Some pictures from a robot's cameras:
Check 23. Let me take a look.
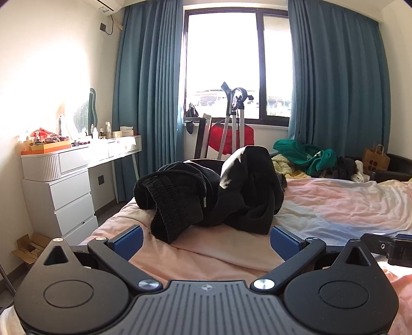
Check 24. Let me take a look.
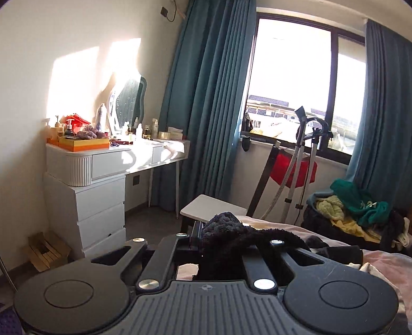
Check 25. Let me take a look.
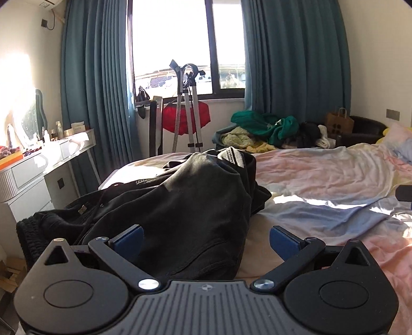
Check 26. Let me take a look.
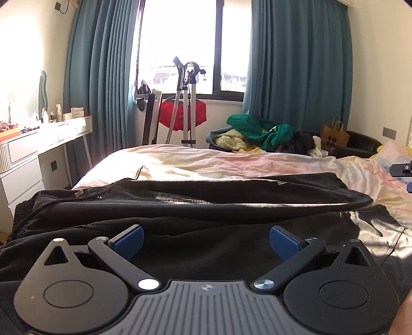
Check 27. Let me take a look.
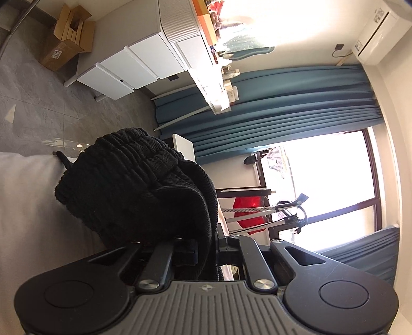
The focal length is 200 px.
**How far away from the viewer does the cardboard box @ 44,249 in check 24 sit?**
85 centimetres.

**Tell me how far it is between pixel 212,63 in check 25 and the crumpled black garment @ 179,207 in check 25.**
192 centimetres.

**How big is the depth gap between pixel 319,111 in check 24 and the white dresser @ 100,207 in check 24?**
73 centimetres.

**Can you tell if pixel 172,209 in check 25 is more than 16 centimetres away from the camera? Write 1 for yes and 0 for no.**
1

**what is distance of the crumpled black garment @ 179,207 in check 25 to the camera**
35 centimetres.

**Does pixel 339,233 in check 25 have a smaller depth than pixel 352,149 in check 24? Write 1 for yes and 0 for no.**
1

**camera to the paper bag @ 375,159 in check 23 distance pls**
141 centimetres.

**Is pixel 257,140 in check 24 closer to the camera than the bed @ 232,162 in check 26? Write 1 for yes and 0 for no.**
0

